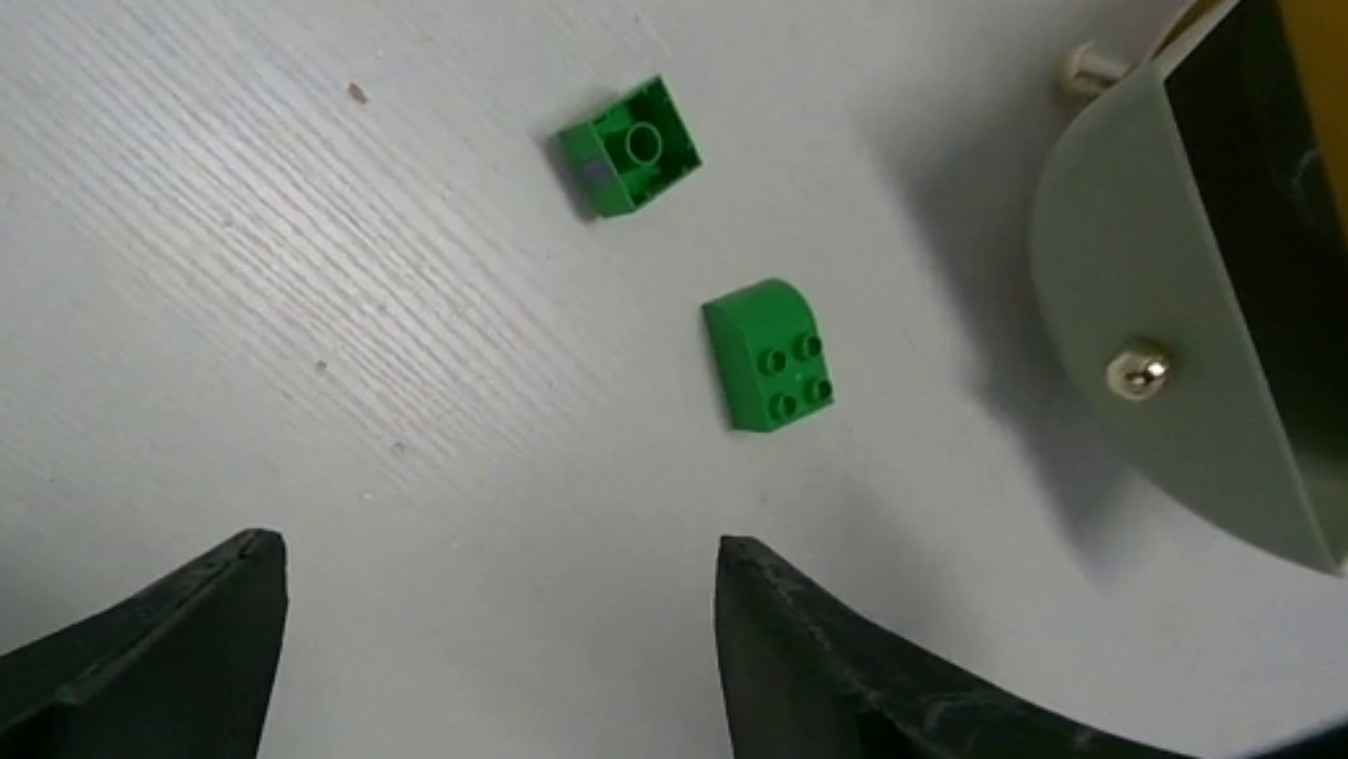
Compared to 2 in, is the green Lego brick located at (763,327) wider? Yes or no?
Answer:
no
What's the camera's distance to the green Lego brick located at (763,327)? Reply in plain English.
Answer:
The z-distance from the camera to the green Lego brick located at (763,327) is 13.7 in.
